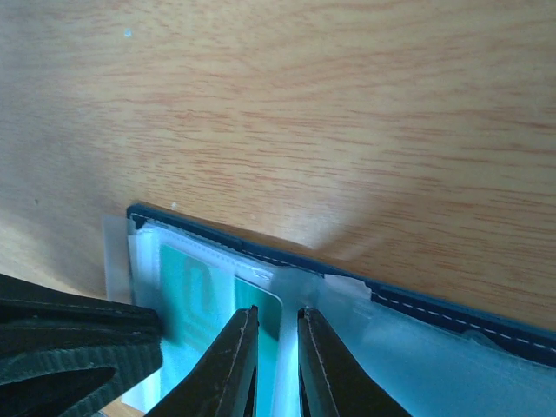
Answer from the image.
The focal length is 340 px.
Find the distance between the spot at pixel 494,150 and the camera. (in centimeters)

Around 7.1 cm.

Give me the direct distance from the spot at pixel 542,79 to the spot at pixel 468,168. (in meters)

About 0.020 m, straight-line.

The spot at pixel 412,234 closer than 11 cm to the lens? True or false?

True.

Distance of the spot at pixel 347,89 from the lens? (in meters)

I'd estimate 0.083 m.

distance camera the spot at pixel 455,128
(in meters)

Somewhere near 0.073 m.

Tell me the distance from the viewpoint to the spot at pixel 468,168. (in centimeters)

Around 7.4 cm.

